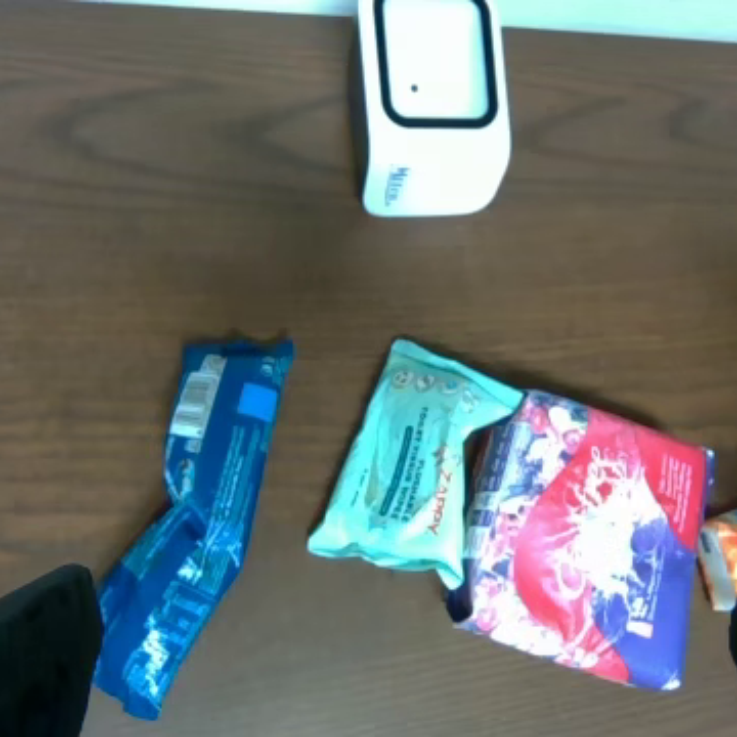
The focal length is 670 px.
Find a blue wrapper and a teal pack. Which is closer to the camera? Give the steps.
Blue wrapper: pixel (168, 582), depth ≈ 30.2 cm
Teal pack: pixel (392, 525), depth ≈ 33.4 cm
Depths: 30.2 < 33.4
Closer to the camera: blue wrapper
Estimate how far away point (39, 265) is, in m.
0.365
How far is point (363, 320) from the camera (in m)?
0.403
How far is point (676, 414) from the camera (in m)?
0.437
